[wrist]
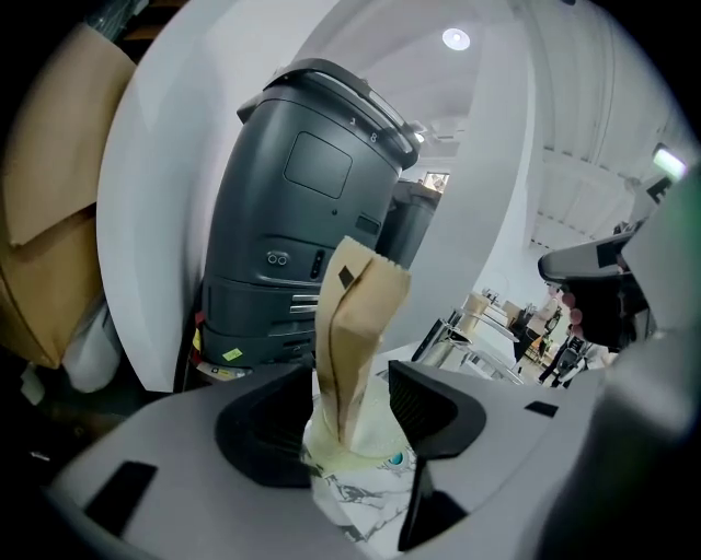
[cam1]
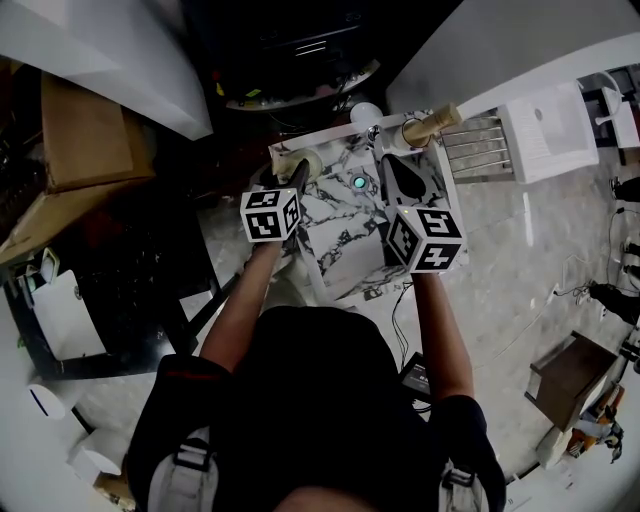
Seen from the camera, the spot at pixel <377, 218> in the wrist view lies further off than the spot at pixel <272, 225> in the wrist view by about 18.1 centimeters.
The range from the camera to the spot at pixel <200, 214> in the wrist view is 55.6 centimeters.
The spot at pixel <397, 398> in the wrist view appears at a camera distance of 7.8 centimeters.
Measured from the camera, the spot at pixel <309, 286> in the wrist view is 48.8 centimeters away.
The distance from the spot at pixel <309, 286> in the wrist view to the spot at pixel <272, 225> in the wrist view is 20.7 centimeters.
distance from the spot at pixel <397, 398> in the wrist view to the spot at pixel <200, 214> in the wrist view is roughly 91.2 centimeters
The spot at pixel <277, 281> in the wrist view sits 42.3 centimeters from the camera.
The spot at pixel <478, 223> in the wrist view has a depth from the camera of 42.4 centimeters.
